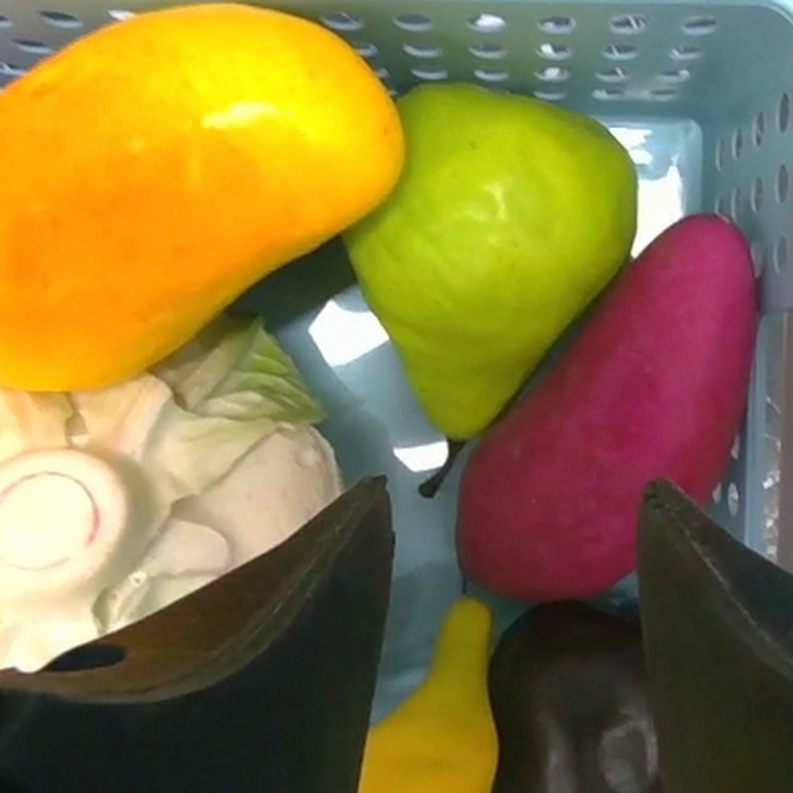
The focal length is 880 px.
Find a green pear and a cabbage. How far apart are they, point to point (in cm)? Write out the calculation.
Green pear: pixel (487, 252), depth: about 19.0 cm
Cabbage: pixel (11, 516), depth: about 17.3 cm
Difference in the image plane: about 10.9 cm
Depth difference = 19.0 - 17.3 = 1.7 cm
Total distance = sqrt(difference in the image plane^2 + depth difference^2) = sqrt(10.9^2 + 1.7^2) = 11.0 cm
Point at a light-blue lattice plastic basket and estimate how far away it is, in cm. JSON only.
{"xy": [702, 55], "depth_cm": 19.5}
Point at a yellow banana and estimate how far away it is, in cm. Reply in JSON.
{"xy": [428, 769], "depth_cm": 18.9}
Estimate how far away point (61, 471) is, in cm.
17.6
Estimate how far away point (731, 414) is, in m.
0.197
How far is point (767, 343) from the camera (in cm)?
19.5
